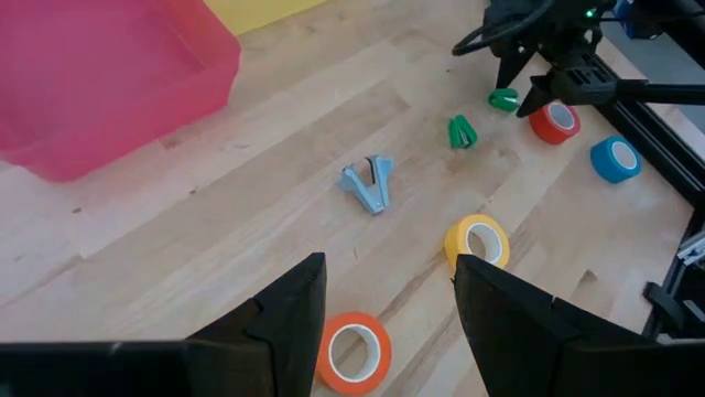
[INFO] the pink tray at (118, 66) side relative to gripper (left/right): left
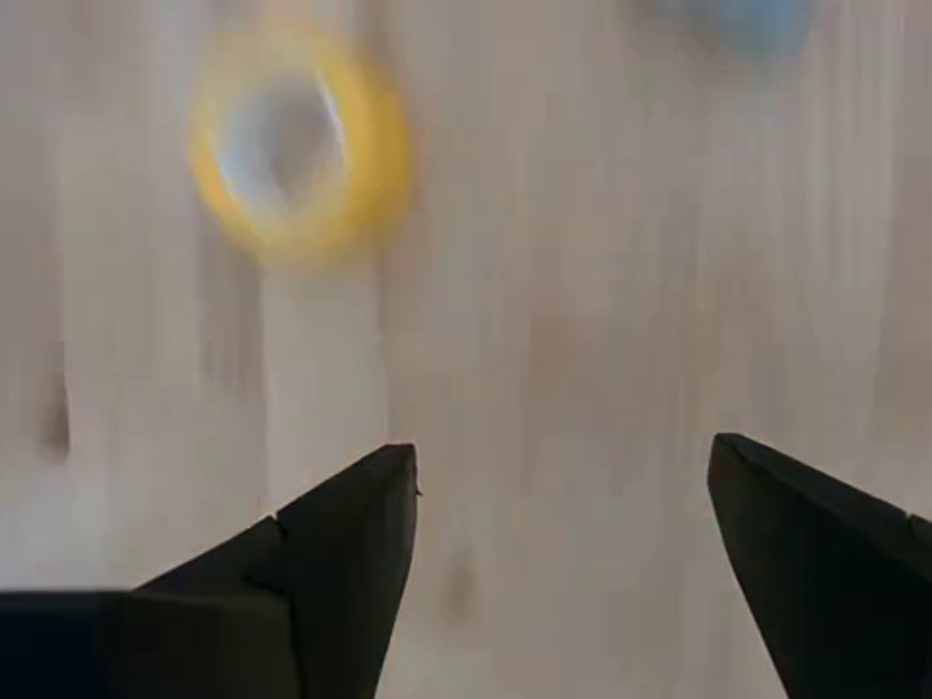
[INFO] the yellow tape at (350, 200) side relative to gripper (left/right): left
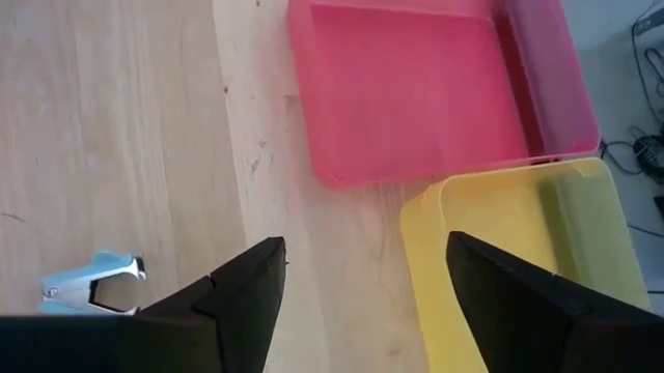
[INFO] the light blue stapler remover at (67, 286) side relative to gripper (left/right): left
